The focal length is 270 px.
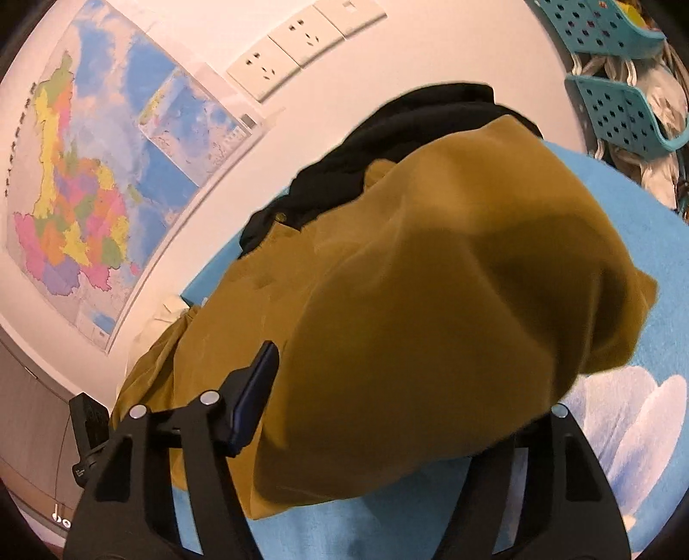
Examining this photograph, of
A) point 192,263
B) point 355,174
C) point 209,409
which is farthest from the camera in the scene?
point 192,263

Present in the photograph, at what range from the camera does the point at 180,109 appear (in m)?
0.285

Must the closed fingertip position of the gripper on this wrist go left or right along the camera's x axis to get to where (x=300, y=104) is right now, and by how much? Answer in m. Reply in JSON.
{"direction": "left", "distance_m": 0.065}

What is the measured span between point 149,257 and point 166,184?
172 millimetres

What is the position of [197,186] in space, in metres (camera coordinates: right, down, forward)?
(-0.247, -0.165, 0.372)

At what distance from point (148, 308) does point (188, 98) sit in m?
0.487

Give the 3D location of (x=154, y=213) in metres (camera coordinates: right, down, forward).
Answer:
(-0.351, -0.132, 0.381)

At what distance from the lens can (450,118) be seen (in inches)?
8.06

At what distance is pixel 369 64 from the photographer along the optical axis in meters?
0.278

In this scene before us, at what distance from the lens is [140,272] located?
0.452 meters

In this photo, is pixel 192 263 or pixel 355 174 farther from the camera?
pixel 192 263

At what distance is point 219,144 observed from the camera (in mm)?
336

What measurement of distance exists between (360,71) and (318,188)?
0.678ft

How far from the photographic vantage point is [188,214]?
1.310 ft

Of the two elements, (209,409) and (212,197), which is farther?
(212,197)

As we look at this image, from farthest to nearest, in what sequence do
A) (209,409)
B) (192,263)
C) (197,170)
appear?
(192,263) > (197,170) > (209,409)

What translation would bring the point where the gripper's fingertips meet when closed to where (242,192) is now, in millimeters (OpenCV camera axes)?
(-169, -188, 264)

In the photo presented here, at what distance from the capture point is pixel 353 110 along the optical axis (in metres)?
0.325

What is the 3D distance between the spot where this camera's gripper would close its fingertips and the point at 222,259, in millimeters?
393

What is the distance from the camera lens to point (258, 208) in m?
0.413

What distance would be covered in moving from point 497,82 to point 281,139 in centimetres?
37.8

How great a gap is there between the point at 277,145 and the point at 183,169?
16.7cm

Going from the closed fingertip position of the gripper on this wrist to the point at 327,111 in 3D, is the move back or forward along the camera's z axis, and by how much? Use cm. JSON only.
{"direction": "forward", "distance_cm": 19.5}

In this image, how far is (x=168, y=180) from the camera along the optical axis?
1.157ft

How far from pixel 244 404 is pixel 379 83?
0.406 m

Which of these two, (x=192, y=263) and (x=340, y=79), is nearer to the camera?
(x=340, y=79)

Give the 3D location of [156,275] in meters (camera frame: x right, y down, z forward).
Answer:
(-0.409, -0.020, 0.466)
